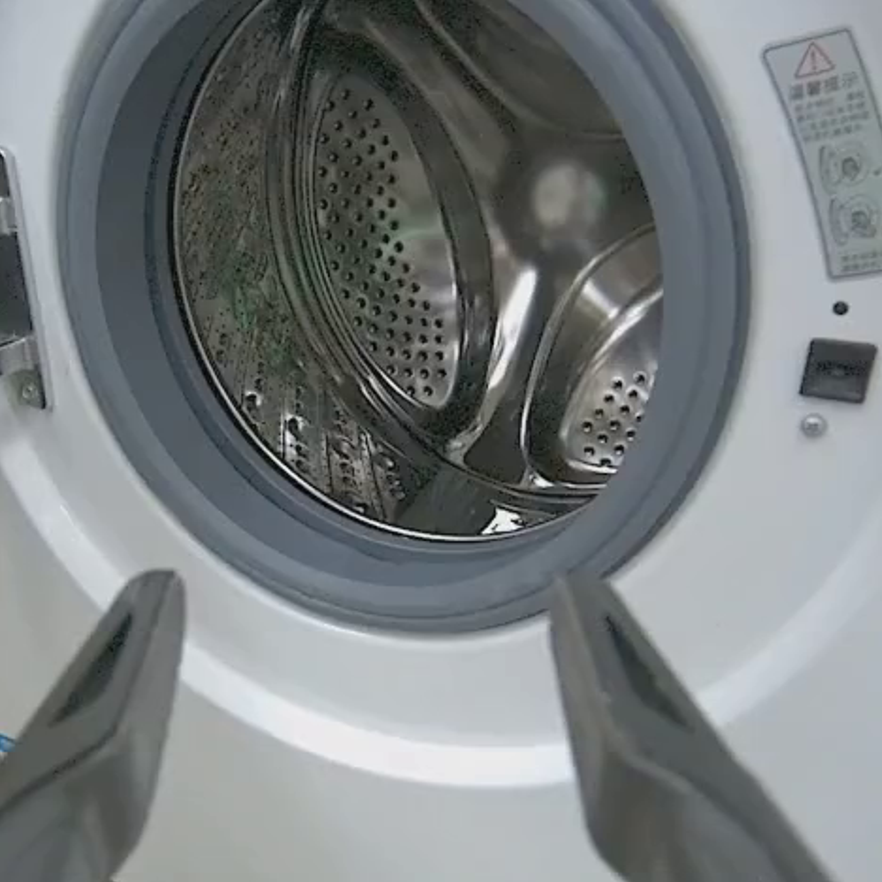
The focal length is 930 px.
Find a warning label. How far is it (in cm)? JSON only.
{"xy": [818, 68], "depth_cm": 29.4}
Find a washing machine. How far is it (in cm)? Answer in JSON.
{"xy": [375, 247], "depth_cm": 79.1}
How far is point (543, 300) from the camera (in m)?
0.74
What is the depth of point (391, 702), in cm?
49.9
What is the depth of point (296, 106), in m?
0.77
